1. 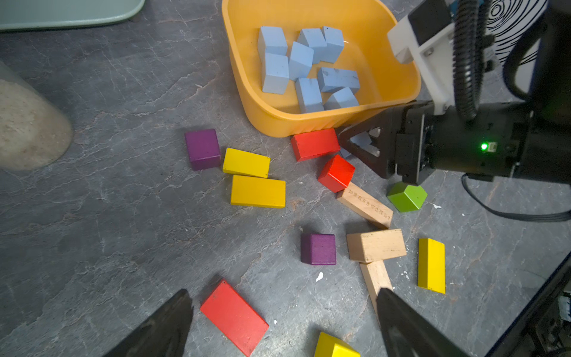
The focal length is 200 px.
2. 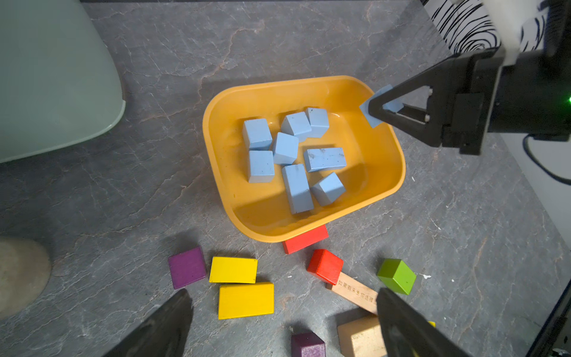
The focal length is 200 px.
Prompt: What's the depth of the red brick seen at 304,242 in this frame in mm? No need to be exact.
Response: 252 mm

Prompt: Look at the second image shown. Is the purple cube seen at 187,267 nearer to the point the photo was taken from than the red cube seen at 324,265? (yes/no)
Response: yes

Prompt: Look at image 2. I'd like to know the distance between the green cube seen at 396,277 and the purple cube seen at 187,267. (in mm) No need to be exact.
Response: 253 mm

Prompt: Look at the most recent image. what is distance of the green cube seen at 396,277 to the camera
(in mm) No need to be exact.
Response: 260 mm

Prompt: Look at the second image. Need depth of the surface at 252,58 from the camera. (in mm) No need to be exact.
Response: 322 mm

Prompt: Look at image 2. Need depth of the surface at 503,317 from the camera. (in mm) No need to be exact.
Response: 336 mm

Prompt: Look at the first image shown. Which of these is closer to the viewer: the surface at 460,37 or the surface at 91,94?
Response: the surface at 460,37

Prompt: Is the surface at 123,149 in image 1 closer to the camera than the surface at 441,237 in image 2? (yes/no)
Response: yes

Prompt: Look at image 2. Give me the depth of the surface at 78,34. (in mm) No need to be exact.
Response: 157 mm

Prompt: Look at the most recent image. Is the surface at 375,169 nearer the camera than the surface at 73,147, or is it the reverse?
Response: the surface at 73,147

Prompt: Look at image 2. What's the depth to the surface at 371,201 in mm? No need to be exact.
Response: 234 mm

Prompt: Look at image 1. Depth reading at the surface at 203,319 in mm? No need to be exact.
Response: 187 mm

